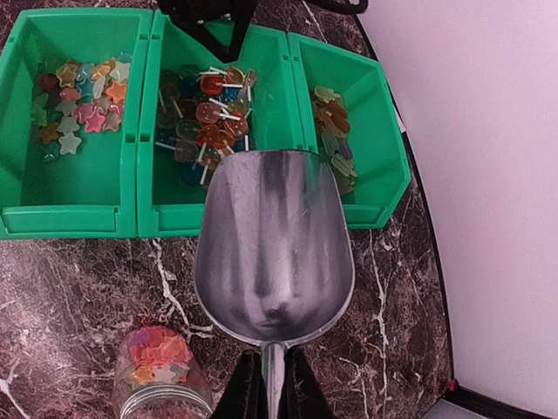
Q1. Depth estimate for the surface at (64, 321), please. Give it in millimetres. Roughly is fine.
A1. 220 millimetres or so.

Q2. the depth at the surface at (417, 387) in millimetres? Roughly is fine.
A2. Maybe 411 millimetres.

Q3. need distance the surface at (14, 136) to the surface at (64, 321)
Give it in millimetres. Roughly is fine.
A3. About 170 millimetres.

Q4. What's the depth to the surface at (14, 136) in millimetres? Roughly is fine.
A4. Approximately 174 millimetres.

